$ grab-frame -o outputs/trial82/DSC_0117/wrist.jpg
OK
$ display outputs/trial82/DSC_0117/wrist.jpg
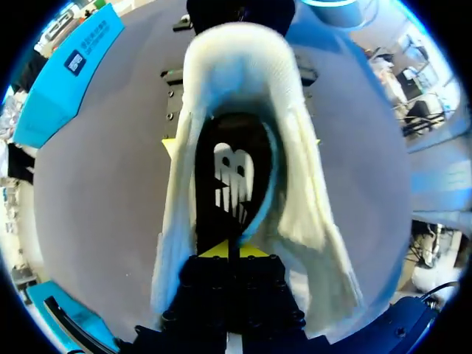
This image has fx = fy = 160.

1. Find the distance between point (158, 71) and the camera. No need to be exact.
Approx. 7 in
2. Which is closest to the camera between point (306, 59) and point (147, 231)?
Point (306, 59)
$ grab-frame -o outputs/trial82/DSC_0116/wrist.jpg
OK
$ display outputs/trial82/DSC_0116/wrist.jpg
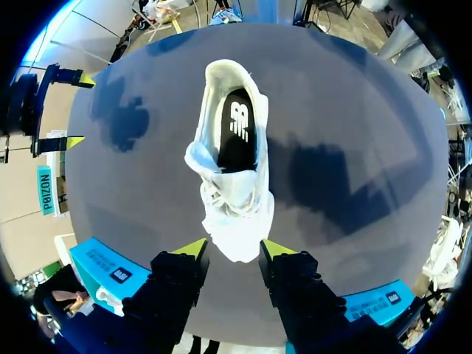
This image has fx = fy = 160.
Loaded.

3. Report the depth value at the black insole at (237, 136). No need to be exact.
Approx. 9 in
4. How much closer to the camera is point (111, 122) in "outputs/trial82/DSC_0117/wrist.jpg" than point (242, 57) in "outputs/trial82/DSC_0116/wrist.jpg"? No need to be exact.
3 in
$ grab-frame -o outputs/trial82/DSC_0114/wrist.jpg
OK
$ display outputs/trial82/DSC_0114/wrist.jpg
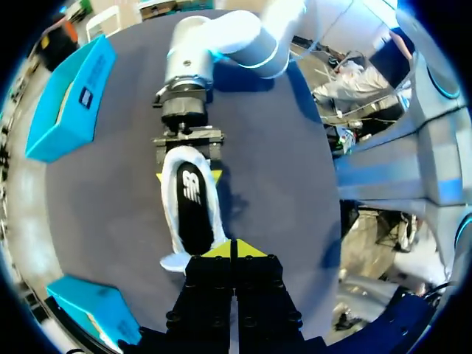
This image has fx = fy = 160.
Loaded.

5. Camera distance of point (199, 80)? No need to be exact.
Approx. 9 in
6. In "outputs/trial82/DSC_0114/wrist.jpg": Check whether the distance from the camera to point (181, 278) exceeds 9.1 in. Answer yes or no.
Yes
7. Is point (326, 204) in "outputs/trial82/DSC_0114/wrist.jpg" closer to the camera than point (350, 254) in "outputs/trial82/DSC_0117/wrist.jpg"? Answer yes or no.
No
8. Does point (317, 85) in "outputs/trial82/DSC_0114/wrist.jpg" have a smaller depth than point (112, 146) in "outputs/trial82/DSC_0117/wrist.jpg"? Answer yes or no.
No
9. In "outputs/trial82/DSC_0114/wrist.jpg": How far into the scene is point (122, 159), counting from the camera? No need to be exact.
Approx. 12 in
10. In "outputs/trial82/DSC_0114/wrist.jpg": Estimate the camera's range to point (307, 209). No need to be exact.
Approx. 14 in
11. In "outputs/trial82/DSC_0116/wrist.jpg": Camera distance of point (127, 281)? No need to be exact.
Approx. 10 in
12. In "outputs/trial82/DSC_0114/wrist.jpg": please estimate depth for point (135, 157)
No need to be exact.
Approx. 12 in
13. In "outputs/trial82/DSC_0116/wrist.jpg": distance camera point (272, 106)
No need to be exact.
Approx. 9 in
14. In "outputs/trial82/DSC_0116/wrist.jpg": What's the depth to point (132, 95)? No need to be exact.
Approx. 11 in
